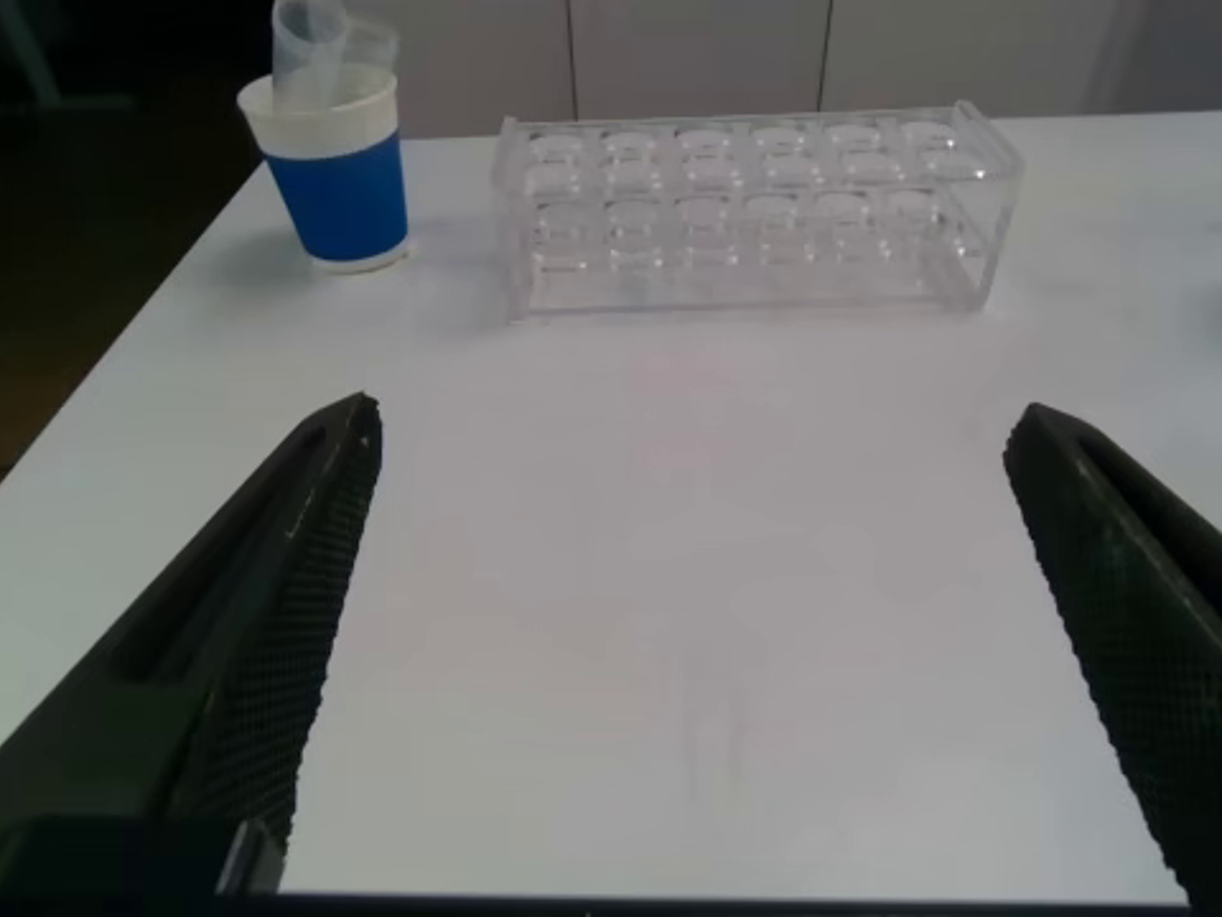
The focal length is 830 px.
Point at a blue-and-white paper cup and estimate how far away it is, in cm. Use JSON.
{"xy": [329, 149], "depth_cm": 40.2}
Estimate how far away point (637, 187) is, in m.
0.37
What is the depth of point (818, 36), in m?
1.27
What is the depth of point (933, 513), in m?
0.30
